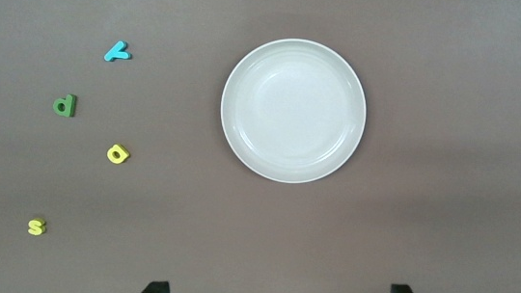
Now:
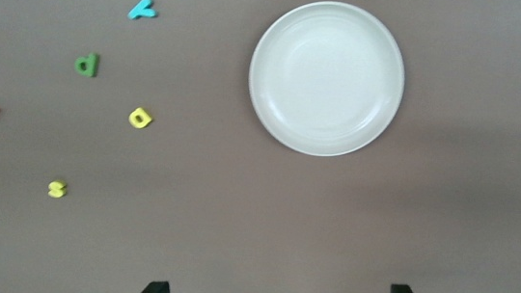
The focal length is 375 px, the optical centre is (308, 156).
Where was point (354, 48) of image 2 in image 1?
[319, 80]
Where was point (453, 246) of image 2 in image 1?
[428, 264]
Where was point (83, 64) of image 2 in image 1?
[61, 105]
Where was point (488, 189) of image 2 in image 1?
[456, 207]
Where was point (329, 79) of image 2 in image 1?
[297, 110]
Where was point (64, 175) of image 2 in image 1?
[43, 213]
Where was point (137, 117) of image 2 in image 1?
[114, 153]
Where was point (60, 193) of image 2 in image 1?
[39, 230]
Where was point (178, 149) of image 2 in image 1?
[156, 183]
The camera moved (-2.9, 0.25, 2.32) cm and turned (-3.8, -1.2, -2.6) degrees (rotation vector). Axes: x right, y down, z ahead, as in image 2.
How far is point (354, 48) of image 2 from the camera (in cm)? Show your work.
Match in image 1: (319, 80)
Lens distortion: small
With the camera's turn undone = (319, 80) rotated by (3.8, 1.2, 2.6) degrees = (331, 54)
Shift in x = 331 - 354 = -23 px
Pixels from centre = 331 - 308 = 23 px
Depth = (focal length * move right - pixels from centre * move ahead) / shift = (375 * (-2.9) - 23 * 2.32) / (-23) = (-1087.5 - 53.36) / (-23) = -1140.86 / (-23) = 49.6 cm
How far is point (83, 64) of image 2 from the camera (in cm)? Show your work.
Match in image 1: (61, 105)
Lens distortion: small
With the camera's turn undone = (61, 105) rotated by (3.8, 1.2, 2.6) degrees = (72, 69)
Shift in x = 72 - 83 = -11 px
Pixels from centre = 72 - 308 = -236 px
Depth = (focal length * move right - pixels from centre * move ahead) / shift = (375 * (-2.9) - (-236) * 2.32) / (-11) = (-1087.5 - (-547.52)) / (-11) = -539.98 / (-11) = 49.1 cm
